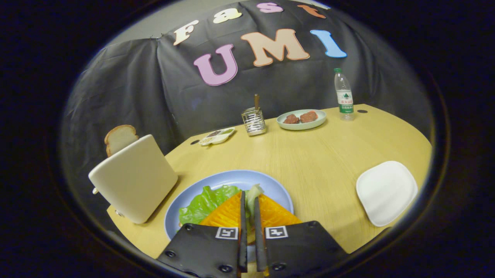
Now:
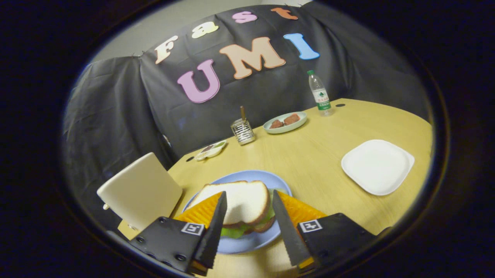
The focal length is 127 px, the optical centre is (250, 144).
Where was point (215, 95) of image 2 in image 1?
[232, 80]
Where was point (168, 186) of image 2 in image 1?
[163, 173]
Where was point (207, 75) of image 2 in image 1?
[225, 59]
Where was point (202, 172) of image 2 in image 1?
[203, 159]
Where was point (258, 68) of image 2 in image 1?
[280, 58]
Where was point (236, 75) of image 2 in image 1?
[255, 62]
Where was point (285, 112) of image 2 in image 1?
[303, 107]
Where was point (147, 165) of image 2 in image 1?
[144, 148]
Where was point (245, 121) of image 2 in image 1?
[258, 110]
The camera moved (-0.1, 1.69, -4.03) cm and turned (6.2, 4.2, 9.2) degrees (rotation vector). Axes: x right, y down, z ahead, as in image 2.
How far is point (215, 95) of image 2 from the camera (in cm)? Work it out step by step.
Match in image 1: (232, 80)
Lens distortion: too large to triangulate
Estimated depth ≈ 79.4 cm
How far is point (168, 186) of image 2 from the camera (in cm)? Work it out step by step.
Match in image 1: (163, 173)
Lens distortion: too large to triangulate
Estimated depth ≈ 26.8 cm
